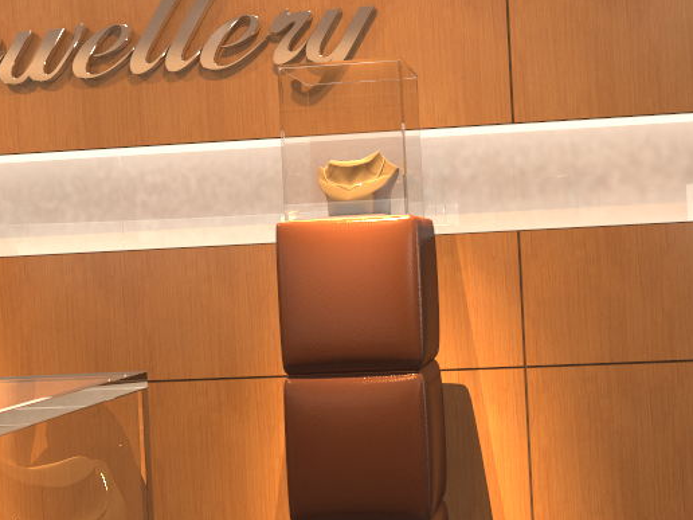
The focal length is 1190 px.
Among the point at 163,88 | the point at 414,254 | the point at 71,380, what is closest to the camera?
the point at 71,380

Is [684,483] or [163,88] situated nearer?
[684,483]

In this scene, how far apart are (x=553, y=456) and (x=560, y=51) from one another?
1.52m

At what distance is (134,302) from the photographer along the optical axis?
4735 millimetres

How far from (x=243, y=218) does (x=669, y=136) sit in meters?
1.65

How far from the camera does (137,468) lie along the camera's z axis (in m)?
1.64

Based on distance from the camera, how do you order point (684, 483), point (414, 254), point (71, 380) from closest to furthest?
point (71, 380)
point (414, 254)
point (684, 483)

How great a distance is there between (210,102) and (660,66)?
1724 mm

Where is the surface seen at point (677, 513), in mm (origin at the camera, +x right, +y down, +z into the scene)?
(1229, 944, 4349)

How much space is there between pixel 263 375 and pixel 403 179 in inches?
48.6

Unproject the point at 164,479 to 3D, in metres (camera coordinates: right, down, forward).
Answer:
(-0.71, 0.85, 4.72)

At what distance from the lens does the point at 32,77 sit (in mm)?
4763

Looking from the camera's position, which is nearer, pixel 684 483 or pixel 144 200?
pixel 684 483

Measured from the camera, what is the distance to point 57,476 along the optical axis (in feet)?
4.57

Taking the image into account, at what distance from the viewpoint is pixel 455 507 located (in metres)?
4.51

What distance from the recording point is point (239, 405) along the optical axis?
15.3 feet

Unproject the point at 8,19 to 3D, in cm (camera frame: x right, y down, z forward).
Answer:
(-133, -95, 482)

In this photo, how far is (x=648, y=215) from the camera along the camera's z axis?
14.3ft

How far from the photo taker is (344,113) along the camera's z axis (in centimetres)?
379

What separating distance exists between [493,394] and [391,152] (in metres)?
1.18

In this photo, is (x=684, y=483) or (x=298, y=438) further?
(x=684, y=483)

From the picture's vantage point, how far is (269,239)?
4638 mm

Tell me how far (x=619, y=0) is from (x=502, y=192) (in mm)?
837
